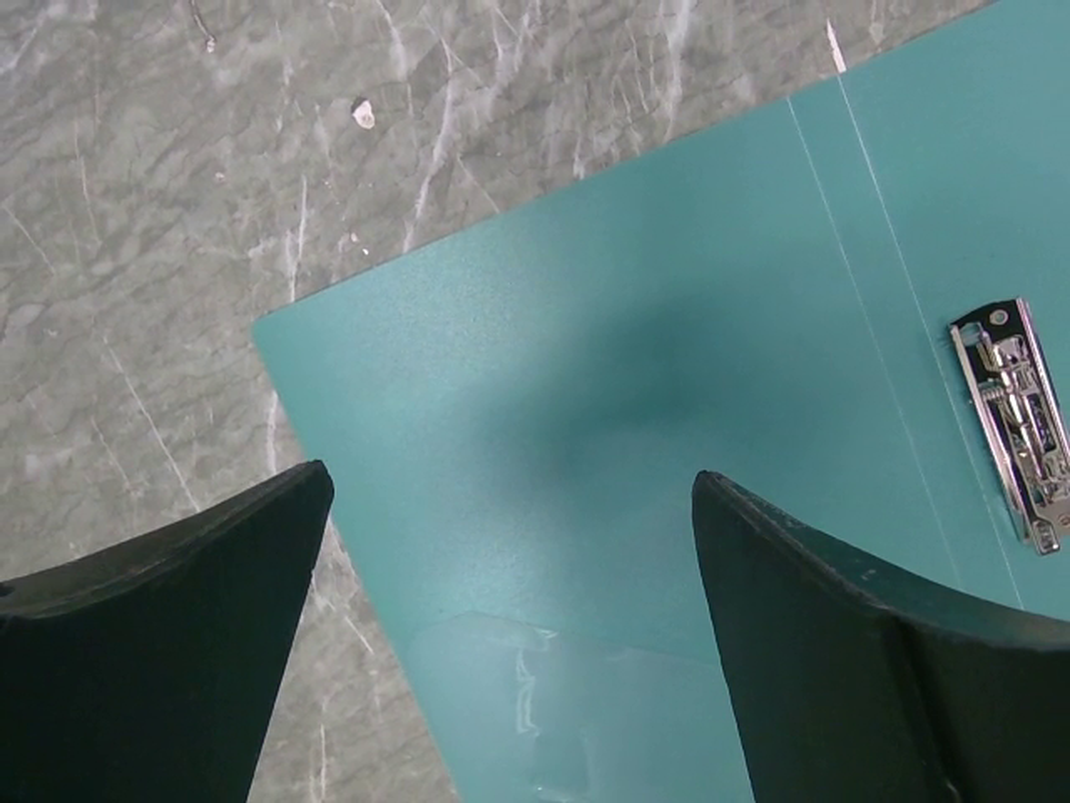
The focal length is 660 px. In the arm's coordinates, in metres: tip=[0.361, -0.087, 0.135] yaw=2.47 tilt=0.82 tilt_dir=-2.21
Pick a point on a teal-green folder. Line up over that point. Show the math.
Teal-green folder: at (733, 301)
Spot straight below the gripper: (529, 431)
Gap right in the picture ≈ 0.080 m
Gap up in the picture ≈ 0.053 m
Picture right, in the arm's axes = (cos(yaw), sin(yaw)) = (cos(2.47), sin(2.47)) = (-0.783, 0.622)
Picture up, in the arm's axes = (-sin(yaw), cos(yaw)) = (-0.622, -0.783)
Move = gap right × picture right + gap up × picture up = 0.080 × (-0.783, 0.622) + 0.053 × (-0.622, -0.783) = (-0.096, 0.008) m
Goal = tip + move = (0.361, -0.087) + (-0.096, 0.008) = (0.265, -0.079) m
Distance to move = √((-0.096)² + 0.008²) = 0.096 m
Lined up before moving (within 0.02 m)? 0.096 ≥ 0.02, so no
